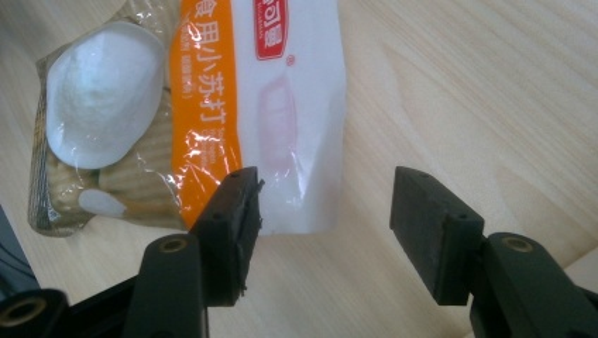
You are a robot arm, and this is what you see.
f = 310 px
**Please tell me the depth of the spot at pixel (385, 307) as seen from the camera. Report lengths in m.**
about 0.149 meters

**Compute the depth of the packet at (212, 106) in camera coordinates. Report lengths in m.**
about 0.156 meters

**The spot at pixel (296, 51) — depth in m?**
about 0.149 meters

